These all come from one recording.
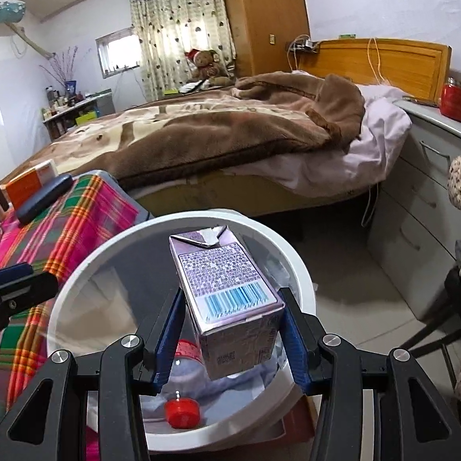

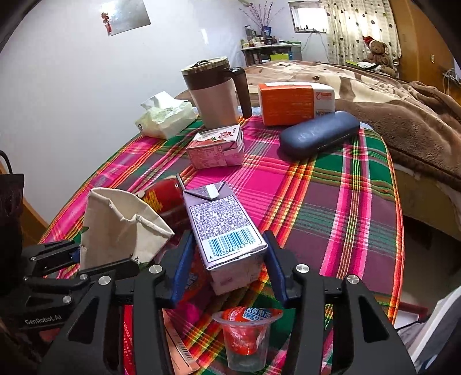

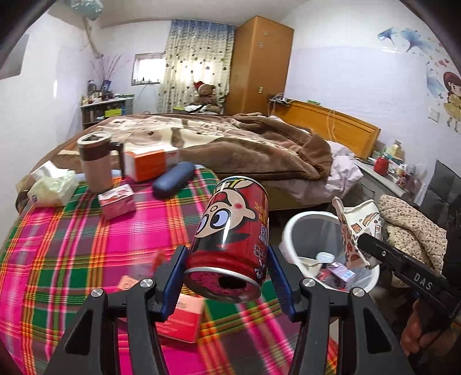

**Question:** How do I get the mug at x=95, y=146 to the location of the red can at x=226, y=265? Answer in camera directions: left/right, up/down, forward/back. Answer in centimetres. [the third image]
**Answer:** right: 28.0 cm, down: 15.2 cm, back: 19.3 cm

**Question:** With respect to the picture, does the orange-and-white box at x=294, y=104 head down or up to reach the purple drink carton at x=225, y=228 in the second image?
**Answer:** down

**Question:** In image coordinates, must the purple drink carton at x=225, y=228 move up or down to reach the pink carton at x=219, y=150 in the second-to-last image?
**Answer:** up

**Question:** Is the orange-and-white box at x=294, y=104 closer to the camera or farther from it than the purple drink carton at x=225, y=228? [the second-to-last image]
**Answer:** farther

